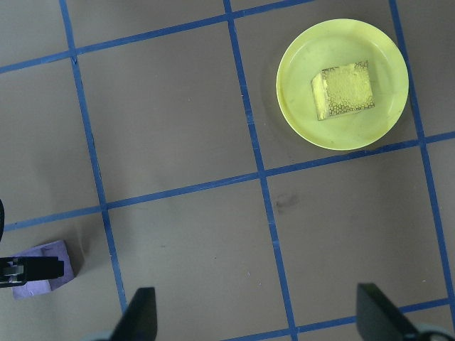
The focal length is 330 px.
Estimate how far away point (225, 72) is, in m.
0.48
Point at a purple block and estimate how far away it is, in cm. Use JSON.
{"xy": [55, 249], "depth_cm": 47.6}
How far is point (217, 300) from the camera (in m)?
0.49
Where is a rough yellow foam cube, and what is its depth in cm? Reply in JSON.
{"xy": [342, 88], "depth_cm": 41.6}
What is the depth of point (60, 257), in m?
0.48
